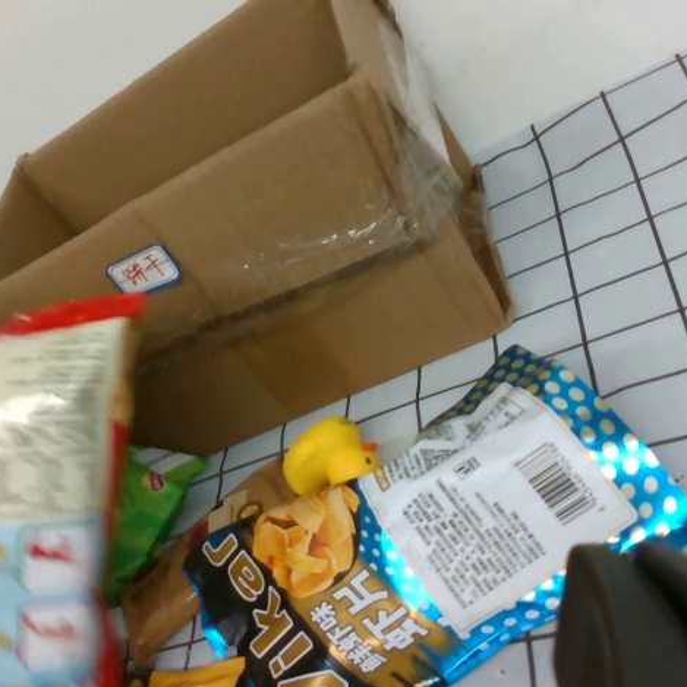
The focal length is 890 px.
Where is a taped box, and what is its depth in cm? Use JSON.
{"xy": [277, 183], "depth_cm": 43.6}
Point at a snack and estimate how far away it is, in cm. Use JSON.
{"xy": [530, 469], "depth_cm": 38.0}
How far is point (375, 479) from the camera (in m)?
0.414
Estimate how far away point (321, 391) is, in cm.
55.6
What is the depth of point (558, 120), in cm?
62.0
